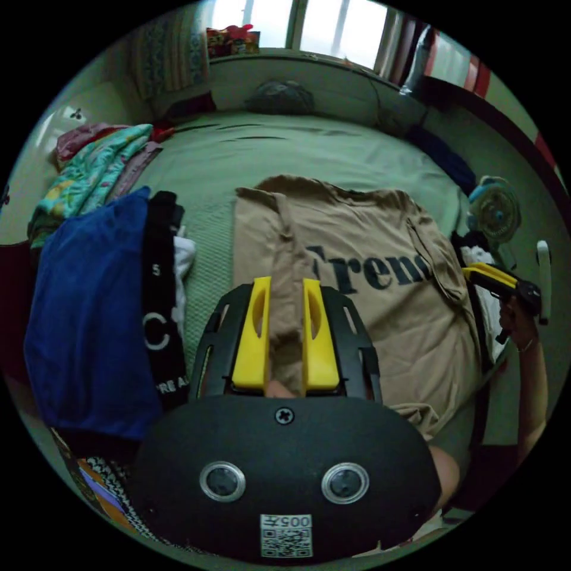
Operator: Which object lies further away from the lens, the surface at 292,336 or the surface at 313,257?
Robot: the surface at 313,257
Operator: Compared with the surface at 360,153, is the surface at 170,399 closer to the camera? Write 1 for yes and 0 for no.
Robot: 1
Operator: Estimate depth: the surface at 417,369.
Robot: 12.2 inches
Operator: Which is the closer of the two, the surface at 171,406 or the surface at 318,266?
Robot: the surface at 171,406
